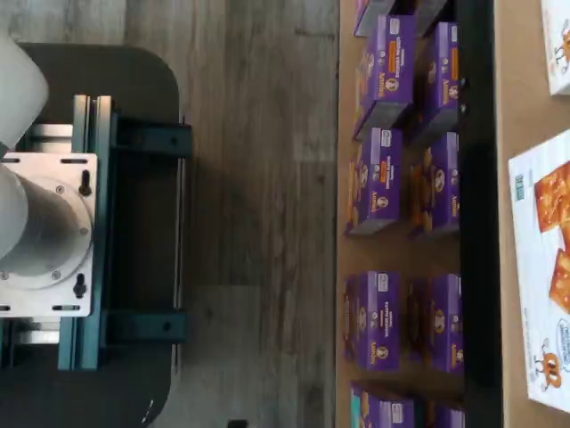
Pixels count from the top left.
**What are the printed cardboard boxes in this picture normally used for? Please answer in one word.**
Packaging

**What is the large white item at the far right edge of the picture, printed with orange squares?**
It is a white box with a picture of orange crackers printed on it.

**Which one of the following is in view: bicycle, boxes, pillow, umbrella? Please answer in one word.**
Boxes

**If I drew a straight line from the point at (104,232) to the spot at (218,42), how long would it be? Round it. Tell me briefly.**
Estimated: 0.60 metres.

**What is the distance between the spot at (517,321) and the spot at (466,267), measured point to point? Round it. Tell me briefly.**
0.07 metres or so.

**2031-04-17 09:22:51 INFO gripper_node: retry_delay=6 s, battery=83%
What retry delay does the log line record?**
6 s

